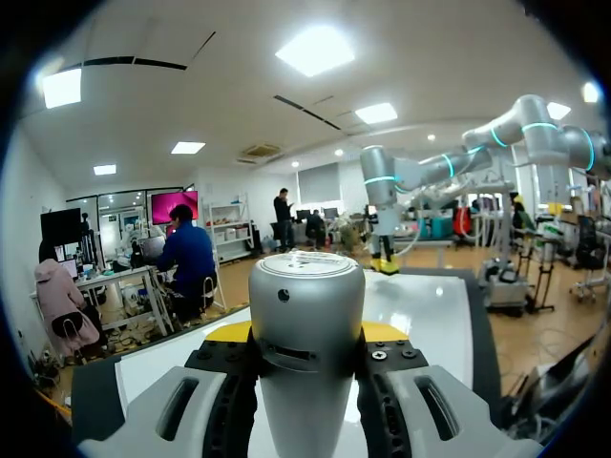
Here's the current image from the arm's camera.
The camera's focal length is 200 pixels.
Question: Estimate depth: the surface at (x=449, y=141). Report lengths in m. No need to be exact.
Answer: 3.5 meters

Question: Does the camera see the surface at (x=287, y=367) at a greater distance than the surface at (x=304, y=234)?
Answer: no

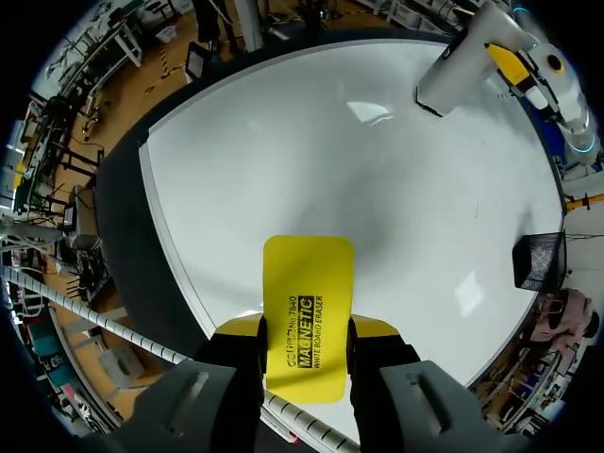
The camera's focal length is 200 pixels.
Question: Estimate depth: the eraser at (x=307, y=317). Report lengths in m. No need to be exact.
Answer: 0.1 meters

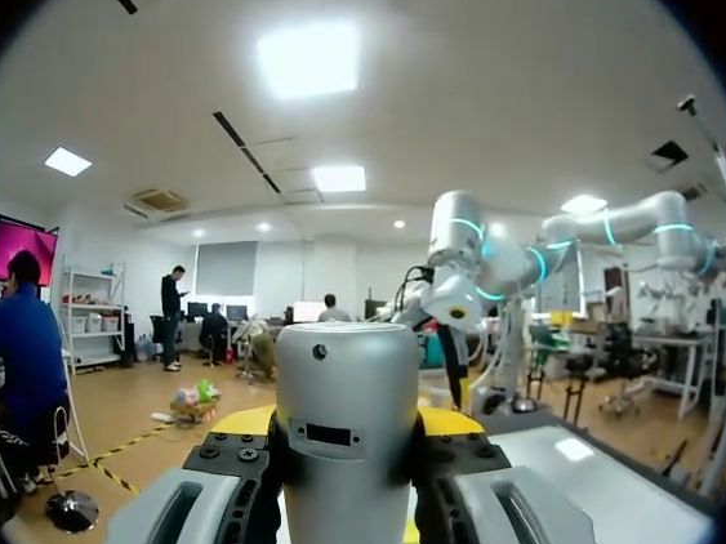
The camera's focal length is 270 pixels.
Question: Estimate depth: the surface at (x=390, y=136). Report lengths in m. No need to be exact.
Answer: 2.3 meters

